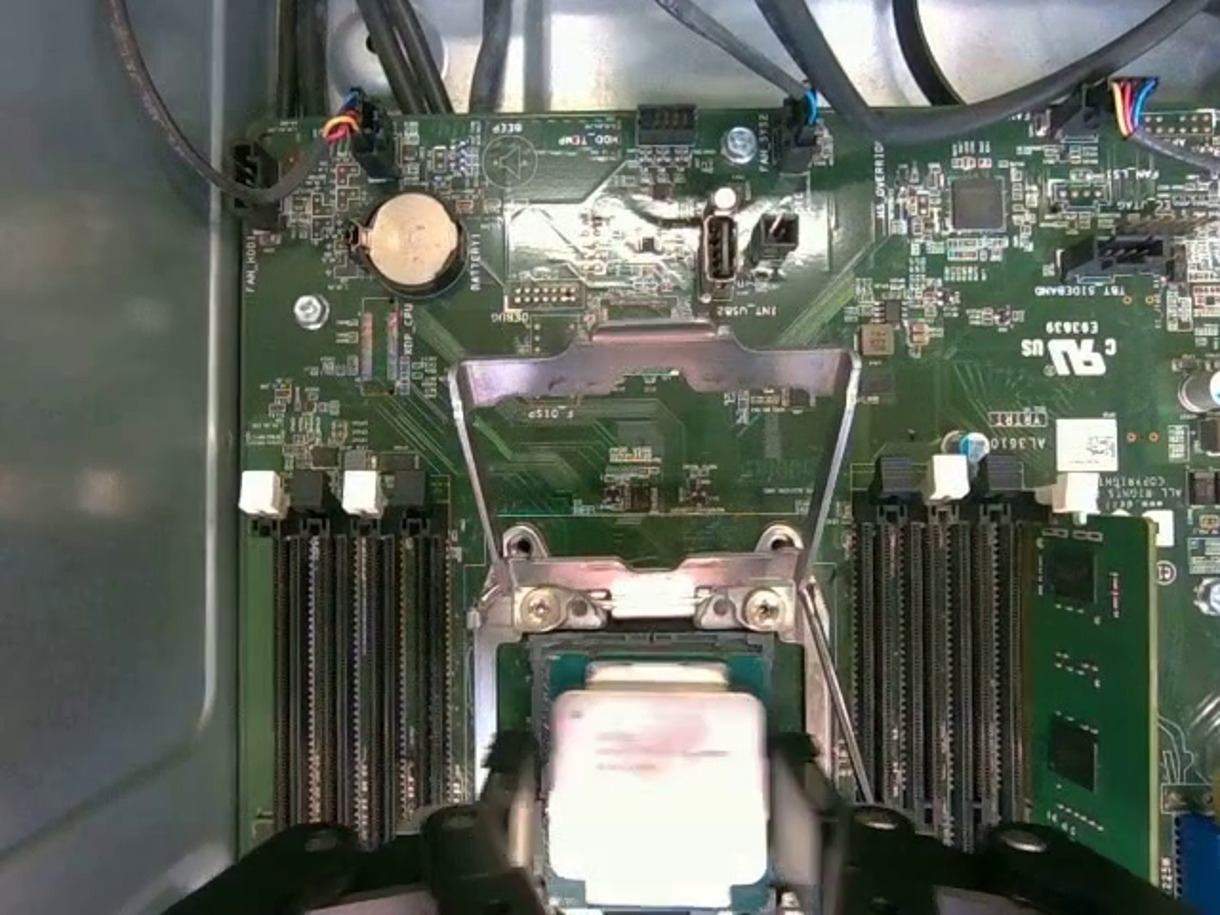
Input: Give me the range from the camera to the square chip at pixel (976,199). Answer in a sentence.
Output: I'd estimate 16.3 cm.
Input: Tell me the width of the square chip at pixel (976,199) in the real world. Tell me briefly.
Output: Roughly 1.1 cm.
